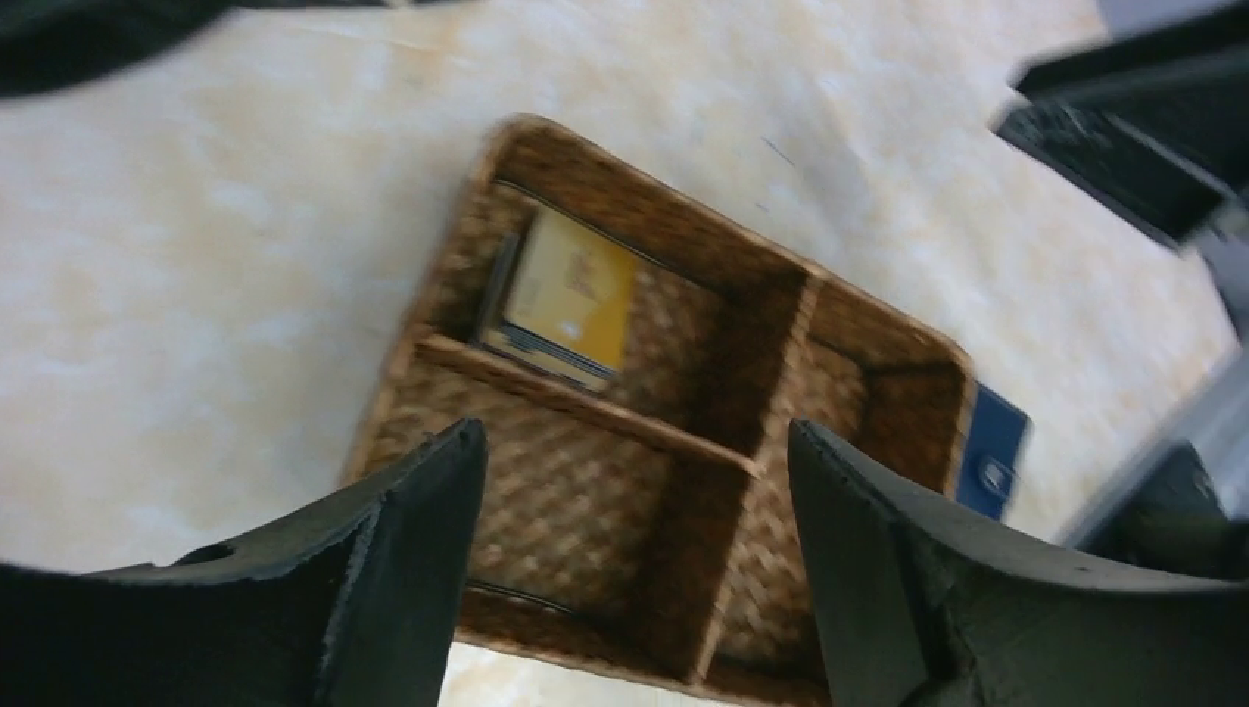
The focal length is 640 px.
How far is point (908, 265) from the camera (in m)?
0.418
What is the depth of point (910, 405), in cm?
35.1
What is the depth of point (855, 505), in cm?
10.3
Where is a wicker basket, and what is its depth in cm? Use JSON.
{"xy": [639, 581], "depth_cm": 31.8}
